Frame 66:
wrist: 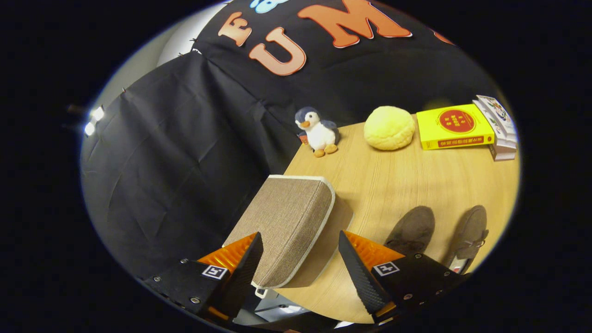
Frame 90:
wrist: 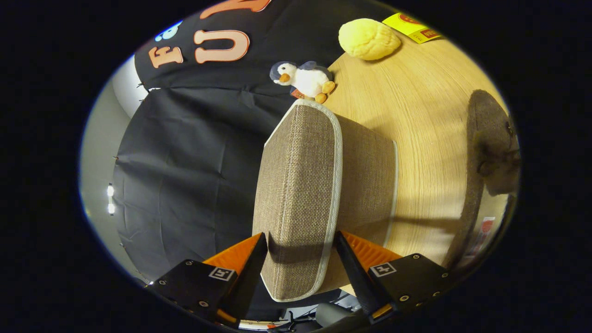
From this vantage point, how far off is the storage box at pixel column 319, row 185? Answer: 12.9 cm
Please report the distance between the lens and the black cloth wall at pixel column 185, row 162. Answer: 70.0 cm
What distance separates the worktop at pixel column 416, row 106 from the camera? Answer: 17.0 cm
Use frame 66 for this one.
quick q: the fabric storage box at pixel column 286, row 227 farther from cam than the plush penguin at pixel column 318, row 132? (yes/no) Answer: no
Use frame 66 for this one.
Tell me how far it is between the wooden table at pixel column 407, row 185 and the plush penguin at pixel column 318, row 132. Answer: 39.1 cm
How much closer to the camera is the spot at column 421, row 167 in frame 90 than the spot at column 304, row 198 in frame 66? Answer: 9.6 cm
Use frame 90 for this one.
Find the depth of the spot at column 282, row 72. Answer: 36.9 cm
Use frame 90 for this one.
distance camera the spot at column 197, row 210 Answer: 68.9 cm
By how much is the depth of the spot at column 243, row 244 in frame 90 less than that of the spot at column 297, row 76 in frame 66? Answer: 52.8 cm
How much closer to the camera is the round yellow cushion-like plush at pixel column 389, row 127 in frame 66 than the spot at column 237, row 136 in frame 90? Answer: 48.5 cm
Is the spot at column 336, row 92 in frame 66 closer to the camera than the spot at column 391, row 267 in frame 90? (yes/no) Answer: no
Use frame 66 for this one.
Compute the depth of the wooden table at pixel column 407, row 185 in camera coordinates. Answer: 31.7 cm
